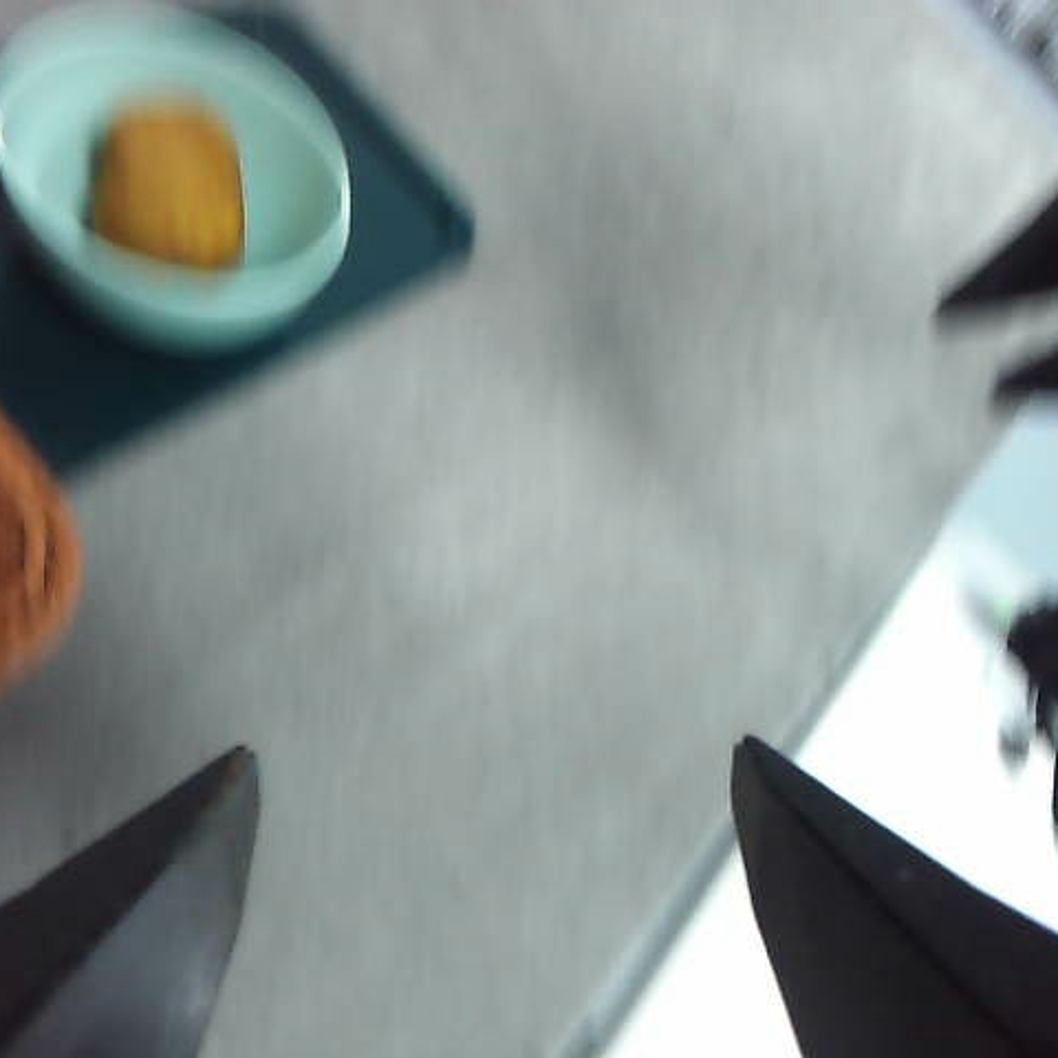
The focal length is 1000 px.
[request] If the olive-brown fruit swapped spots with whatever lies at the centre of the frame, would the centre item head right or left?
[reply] left
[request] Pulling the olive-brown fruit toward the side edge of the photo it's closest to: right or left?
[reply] left
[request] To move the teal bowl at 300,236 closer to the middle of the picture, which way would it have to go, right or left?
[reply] right
